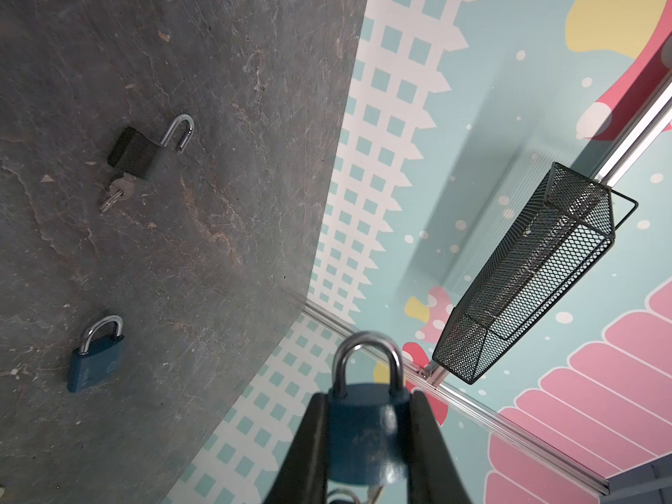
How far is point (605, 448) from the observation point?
2.421ft

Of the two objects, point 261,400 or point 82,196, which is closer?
point 82,196

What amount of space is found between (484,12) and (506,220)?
1.054 ft

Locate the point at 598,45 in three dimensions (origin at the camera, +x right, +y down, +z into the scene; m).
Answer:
(0.348, -0.255, 0.362)

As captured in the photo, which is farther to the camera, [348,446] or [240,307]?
[240,307]

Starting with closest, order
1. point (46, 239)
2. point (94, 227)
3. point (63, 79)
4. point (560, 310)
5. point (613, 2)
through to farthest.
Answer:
point (63, 79)
point (46, 239)
point (94, 227)
point (613, 2)
point (560, 310)

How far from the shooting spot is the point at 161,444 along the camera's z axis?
1.658 feet

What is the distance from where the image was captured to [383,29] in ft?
1.550

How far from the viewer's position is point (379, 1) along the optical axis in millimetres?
454

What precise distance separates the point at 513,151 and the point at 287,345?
738mm

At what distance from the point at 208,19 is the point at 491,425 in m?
1.020

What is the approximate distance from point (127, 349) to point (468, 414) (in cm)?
86.2

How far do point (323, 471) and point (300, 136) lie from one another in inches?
16.40

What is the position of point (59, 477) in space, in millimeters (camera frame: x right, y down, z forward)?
(-268, 205, 337)

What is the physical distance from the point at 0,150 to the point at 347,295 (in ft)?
2.496

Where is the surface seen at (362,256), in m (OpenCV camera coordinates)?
(0.071, 0.008, 0.775)

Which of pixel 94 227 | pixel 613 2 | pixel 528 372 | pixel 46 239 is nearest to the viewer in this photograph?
pixel 46 239

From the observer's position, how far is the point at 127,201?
25.2cm

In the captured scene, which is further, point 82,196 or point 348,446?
point 82,196

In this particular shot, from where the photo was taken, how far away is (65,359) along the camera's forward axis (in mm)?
275

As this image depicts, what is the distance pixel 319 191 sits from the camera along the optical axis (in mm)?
603

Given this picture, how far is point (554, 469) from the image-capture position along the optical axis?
80.3 centimetres

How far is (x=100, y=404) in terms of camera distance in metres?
0.338
